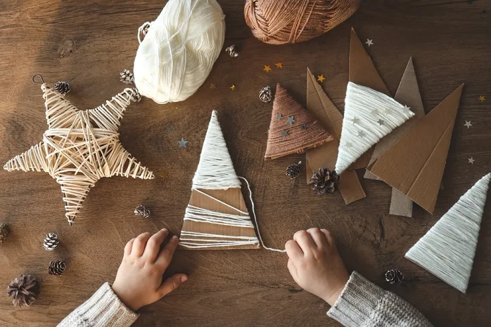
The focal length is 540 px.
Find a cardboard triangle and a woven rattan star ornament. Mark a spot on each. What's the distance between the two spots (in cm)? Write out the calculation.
Cardboard triangle: pixel (387, 141), depth ≈ 69.3 cm
Woven rattan star ornament: pixel (80, 147), depth ≈ 66.5 cm
Offset across the image ≈ 38.4 cm
Depth offset = 69.3 - 66.5 = 2.8 cm
Total distance = √(offset across the image² + depth offset²) = √(38.4² + 2.8²) = 38.5 cm
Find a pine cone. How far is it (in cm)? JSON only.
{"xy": [23, 290], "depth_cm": 69.7}
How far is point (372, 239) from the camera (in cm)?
69.6
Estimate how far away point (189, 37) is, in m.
0.663
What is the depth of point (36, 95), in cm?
72.6
